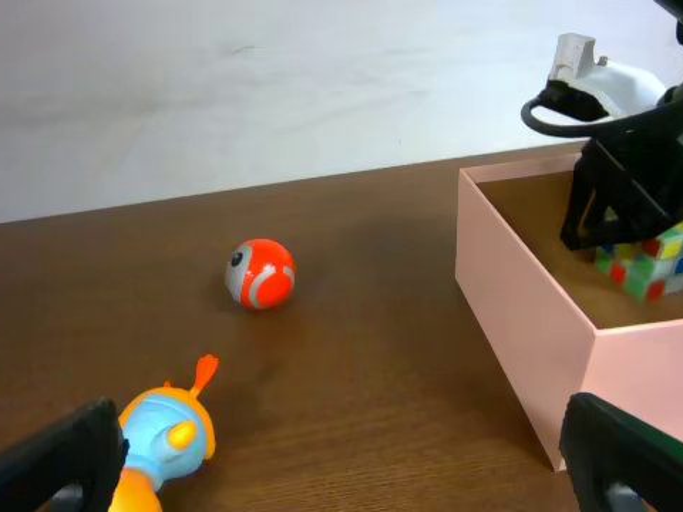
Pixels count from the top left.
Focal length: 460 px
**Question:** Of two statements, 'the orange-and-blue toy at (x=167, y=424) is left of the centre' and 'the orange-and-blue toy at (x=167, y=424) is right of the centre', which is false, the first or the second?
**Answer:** the second

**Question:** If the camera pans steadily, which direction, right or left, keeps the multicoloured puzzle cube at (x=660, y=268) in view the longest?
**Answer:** right

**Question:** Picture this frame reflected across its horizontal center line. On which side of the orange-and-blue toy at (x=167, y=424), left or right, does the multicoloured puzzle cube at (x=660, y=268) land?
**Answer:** right

